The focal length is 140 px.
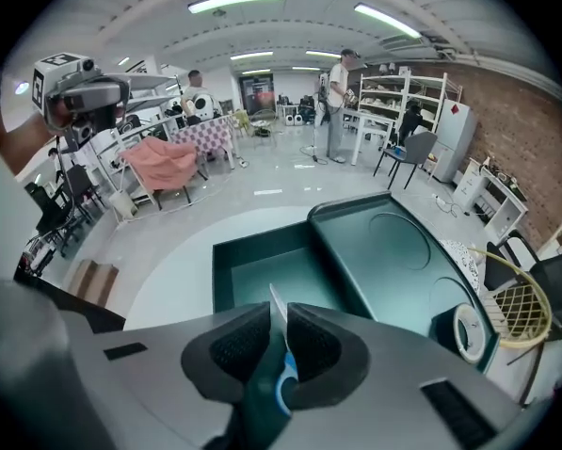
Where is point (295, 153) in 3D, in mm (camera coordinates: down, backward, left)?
(-1354, -2571, -273)

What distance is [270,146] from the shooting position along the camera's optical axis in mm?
3019

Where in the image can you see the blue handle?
(289, 366)

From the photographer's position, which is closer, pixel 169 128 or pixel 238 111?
pixel 169 128

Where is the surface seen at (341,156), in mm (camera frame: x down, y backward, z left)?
(-1229, -2344, -1079)

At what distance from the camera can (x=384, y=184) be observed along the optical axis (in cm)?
175.8

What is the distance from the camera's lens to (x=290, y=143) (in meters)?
3.127

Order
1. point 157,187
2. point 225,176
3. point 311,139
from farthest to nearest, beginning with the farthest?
point 311,139 → point 225,176 → point 157,187

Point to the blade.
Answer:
(277, 301)

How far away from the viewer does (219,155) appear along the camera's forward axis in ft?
9.010

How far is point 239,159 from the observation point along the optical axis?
2.515 m

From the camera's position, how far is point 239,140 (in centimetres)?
374.1

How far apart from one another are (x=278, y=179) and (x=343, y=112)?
56.43 inches

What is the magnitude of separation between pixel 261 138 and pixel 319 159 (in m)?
2.216

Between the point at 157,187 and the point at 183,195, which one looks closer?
the point at 157,187

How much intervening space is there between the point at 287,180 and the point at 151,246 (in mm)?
1755

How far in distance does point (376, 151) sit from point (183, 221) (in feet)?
13.218

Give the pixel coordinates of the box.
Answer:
(264,267)

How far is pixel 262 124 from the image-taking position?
260.1 cm

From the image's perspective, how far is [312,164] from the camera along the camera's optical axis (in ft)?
7.214
